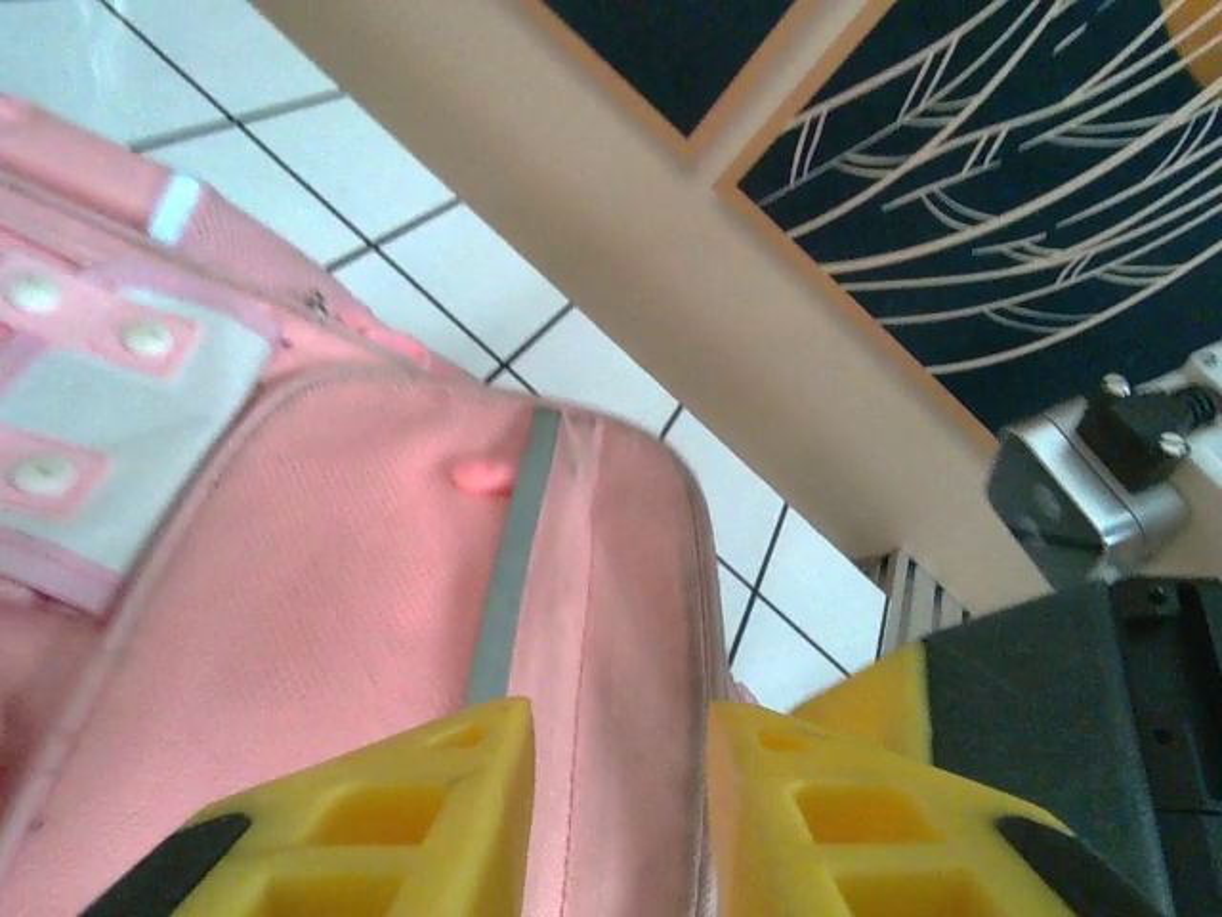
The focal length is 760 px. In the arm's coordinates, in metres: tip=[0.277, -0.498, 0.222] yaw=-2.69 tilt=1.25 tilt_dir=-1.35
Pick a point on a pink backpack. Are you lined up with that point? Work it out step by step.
Pink backpack: at (325, 612)
Going straight down, the gripper lands at: (293, 912)
Error right in the image ≈ -0.012 m, ignoring height (the point only appears right of the landing spot because of the viewpoint)
Error up in the image ≈ 0.076 m
Image right, in the arm's axes = (cos(yaw), sin(yaw)) = (cos(-2.69), sin(-2.69)) = (-0.900, -0.436)
Image up, in the arm's axes = (-sin(yaw), cos(yaw)) = (0.436, -0.900)
Move = error right × image right + error up × image up = -0.012 × (-0.900, -0.436) + 0.076 × (0.436, -0.900) = (0.044, -0.063) m
Target = tip + move = (0.277, -0.498) + (0.044, -0.063) = (0.321, -0.561) m
Length of the move = √(0.044² + (-0.063)²) = 0.077 m
Lined up (within 0.02 m)? 0.077 ≥ 0.02, so no
